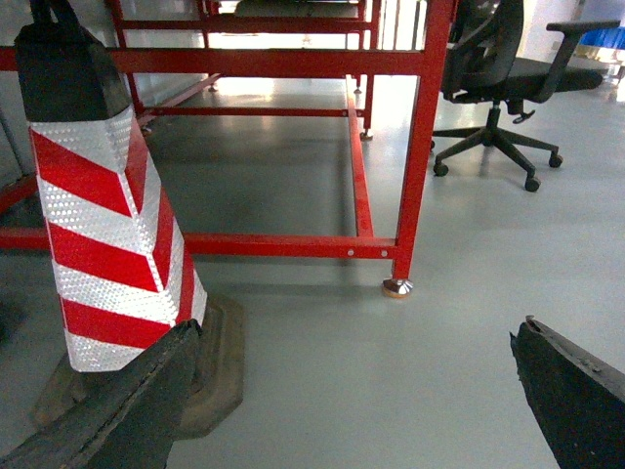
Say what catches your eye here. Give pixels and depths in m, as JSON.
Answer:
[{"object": "chair", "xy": [498, 88], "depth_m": 1.480}]

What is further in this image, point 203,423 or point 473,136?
point 473,136

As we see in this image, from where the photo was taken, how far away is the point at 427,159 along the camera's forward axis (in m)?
0.823

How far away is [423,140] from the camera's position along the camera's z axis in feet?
2.614

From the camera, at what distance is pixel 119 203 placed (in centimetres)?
57.1

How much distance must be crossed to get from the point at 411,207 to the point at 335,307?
30.9 cm

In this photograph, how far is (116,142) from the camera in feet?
1.800

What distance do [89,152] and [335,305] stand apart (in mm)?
638

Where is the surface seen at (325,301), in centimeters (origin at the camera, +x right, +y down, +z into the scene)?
(1.8, 14.5, 100.0)

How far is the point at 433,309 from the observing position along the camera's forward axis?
97.6 cm

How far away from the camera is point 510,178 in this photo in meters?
1.703

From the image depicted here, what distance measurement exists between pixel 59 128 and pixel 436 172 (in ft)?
4.879

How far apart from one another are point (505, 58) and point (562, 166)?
2.268 feet

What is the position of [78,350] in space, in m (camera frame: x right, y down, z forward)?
(-0.406, 0.179, 0.661)

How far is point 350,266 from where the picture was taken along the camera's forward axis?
1.127m

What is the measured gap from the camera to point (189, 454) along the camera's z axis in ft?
2.173

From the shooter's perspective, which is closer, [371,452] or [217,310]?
[371,452]

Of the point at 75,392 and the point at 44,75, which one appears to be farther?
the point at 75,392
